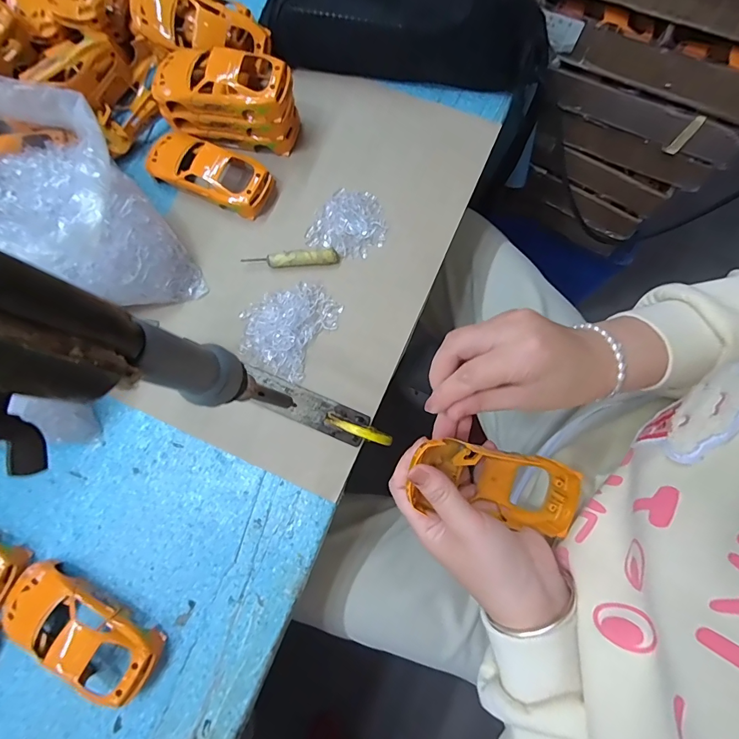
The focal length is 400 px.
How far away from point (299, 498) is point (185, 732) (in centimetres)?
18.8

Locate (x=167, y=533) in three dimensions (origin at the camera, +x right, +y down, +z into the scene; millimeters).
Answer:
(-170, 139, 340)

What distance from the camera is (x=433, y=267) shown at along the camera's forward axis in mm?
386

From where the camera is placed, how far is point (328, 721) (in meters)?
0.885

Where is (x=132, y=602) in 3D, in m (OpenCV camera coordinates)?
(-0.193, 0.189, 0.328)

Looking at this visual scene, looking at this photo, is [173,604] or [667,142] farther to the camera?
[667,142]

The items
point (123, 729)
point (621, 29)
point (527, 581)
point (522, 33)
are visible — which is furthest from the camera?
point (621, 29)

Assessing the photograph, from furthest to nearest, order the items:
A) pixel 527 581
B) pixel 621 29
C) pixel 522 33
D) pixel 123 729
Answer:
pixel 621 29 → pixel 522 33 → pixel 123 729 → pixel 527 581

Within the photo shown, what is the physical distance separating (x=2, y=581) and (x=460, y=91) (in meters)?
0.614

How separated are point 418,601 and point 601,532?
0.691ft

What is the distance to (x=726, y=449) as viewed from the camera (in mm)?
225

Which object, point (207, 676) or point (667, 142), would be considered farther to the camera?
point (667, 142)

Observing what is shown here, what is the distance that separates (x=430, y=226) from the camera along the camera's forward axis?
0.392 metres

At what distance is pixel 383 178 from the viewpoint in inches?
15.98

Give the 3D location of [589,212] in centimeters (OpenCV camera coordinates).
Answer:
(36.2, -25.8, 66.3)

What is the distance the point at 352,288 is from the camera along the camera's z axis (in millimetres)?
384

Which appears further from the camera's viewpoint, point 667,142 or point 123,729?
point 667,142

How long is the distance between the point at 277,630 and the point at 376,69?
1.766ft

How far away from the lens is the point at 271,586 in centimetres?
32.8

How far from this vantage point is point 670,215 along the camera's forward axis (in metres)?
0.608

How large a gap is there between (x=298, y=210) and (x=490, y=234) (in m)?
0.253

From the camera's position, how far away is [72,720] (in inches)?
12.30

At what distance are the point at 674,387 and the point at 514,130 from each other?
314mm
